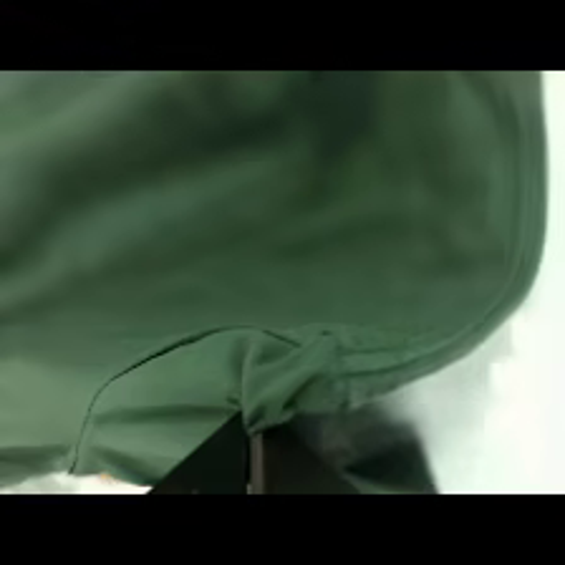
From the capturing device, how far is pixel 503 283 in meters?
0.23

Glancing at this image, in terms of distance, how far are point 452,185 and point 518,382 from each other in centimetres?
8.5

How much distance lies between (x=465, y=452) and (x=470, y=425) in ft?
0.05

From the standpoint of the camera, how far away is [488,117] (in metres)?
0.22

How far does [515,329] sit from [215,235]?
128 mm

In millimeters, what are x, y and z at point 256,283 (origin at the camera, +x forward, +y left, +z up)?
(251, -5, 13)

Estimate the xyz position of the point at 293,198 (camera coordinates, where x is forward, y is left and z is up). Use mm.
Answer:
(239, -20, 48)

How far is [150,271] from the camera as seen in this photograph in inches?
9.95

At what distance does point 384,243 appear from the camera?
0.24 m

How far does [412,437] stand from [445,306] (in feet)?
0.22

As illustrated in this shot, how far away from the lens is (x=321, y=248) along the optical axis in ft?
0.80

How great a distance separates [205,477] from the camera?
0.14 m

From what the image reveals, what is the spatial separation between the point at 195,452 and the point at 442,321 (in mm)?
131

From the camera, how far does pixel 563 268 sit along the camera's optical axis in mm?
220

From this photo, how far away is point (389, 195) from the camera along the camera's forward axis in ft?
0.77

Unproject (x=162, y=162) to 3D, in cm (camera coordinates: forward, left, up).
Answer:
(24.1, 3.4, 6.4)

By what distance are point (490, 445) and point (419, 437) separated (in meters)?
0.03

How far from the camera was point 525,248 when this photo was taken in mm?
223
